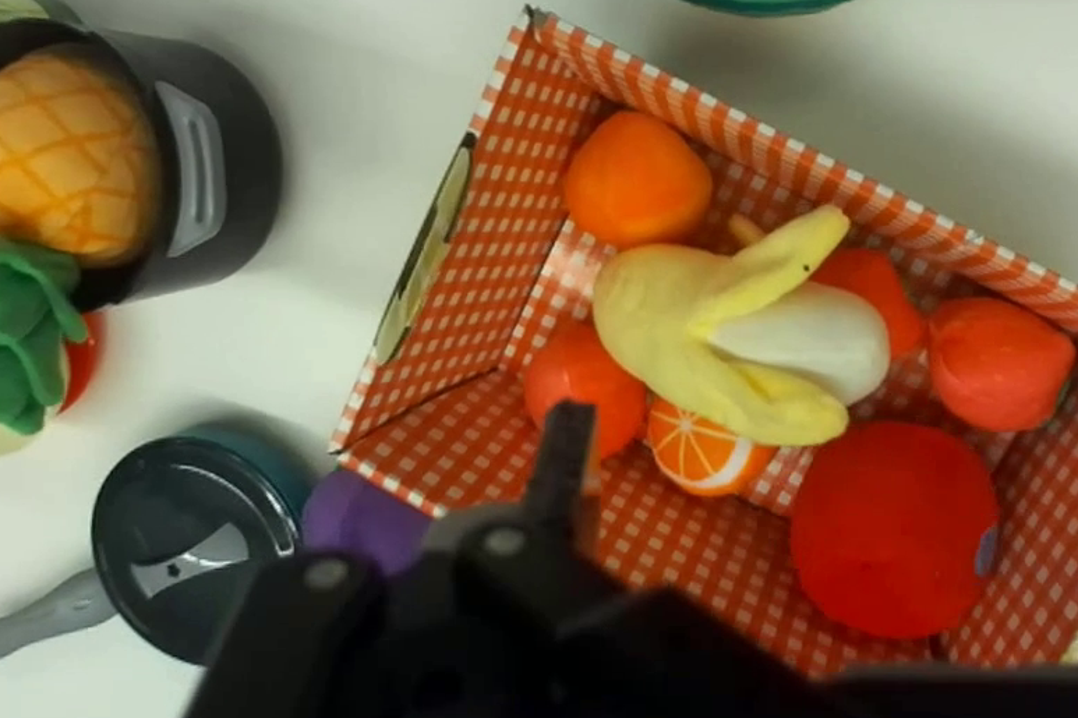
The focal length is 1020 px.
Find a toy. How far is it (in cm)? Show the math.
Location: (893, 530)
Edges: (881, 637), (904, 422)
Span in the image = sqrt((904 - 881)^2 + (637 - 422)^2) = 216 px
True span ≈ 8.5 cm
Depth = focal length * true span / span in the image = 1020 * 8.5 / 216 = 40.1 cm
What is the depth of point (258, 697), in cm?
9.1
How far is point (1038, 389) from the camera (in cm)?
37.1
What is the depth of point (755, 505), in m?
0.454
